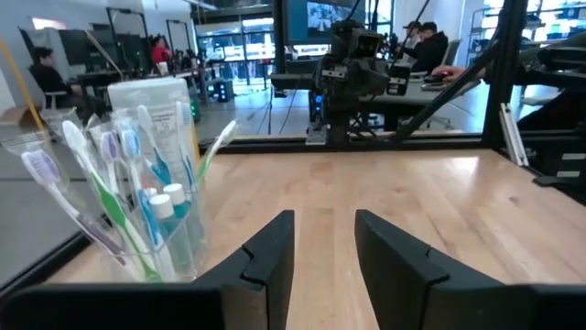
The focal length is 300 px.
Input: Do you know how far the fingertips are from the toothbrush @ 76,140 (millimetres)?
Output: The Euclidean distance from the gripper fingertips to the toothbrush @ 76,140 is 287 mm.
